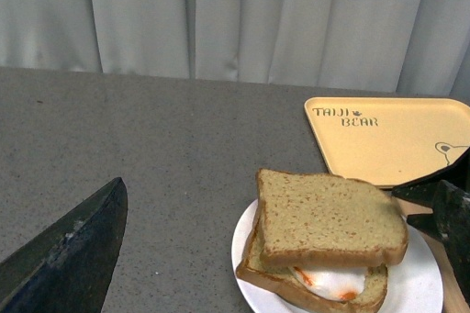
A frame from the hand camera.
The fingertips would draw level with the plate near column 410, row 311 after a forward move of 11.8 centimeters.
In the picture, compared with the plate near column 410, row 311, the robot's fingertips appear higher.
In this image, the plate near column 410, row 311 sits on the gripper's right.
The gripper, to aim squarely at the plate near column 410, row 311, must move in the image down.
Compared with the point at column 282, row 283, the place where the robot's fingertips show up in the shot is higher.
